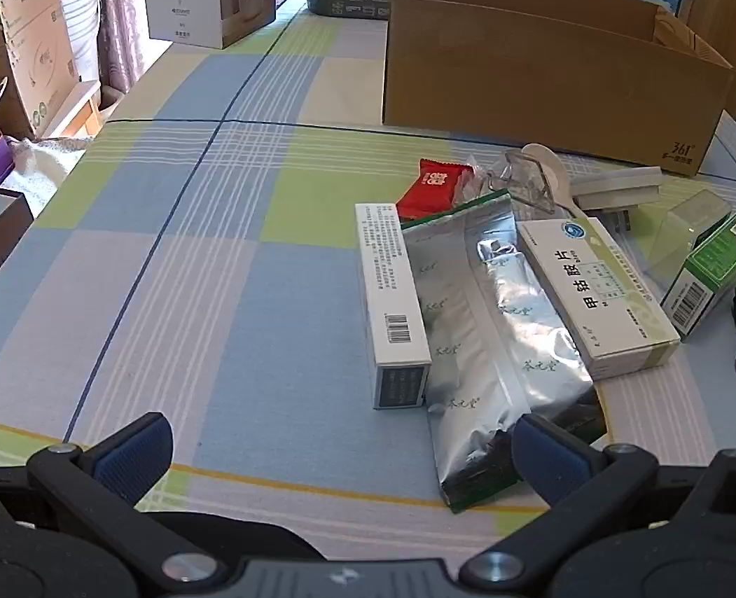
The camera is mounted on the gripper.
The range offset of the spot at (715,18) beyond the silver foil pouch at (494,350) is 0.484 m.
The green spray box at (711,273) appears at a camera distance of 0.275 m.
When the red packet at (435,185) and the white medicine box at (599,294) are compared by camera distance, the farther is the red packet.
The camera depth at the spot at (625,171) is 0.350 m.
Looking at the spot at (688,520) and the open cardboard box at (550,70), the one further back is the open cardboard box at (550,70).
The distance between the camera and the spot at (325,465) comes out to 0.241 m.
